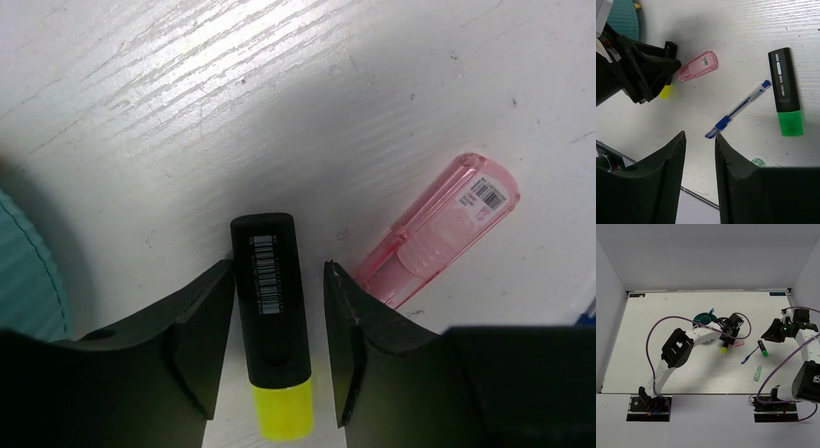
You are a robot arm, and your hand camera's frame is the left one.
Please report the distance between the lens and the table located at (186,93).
12.6cm
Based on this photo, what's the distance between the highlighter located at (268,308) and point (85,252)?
7.7cm
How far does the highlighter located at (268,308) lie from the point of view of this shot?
14.3cm
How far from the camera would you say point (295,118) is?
13.0cm
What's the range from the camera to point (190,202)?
14.0cm
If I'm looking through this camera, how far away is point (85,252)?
14.6cm
